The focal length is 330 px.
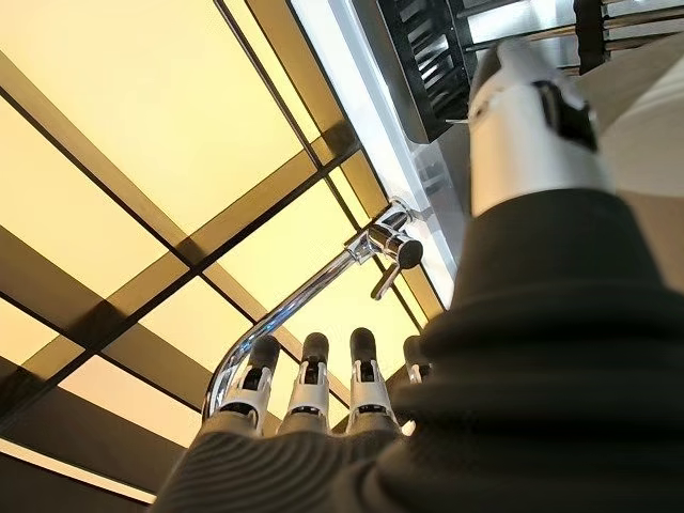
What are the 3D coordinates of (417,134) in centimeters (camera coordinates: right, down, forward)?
(9.3, -14.3, 36.5)

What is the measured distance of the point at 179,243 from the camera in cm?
45.2

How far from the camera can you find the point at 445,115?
337 millimetres

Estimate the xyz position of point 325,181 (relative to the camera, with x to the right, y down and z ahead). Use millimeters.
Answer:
(-12, -117, 476)

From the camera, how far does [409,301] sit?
682 millimetres

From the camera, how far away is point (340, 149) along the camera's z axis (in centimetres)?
45.2

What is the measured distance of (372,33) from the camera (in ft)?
1.028

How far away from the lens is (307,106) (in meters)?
0.422

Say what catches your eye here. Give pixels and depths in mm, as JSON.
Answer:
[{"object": "chrome tap", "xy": [381, 237], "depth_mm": 417}]

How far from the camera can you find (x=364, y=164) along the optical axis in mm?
480

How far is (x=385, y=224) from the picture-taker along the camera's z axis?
424 mm
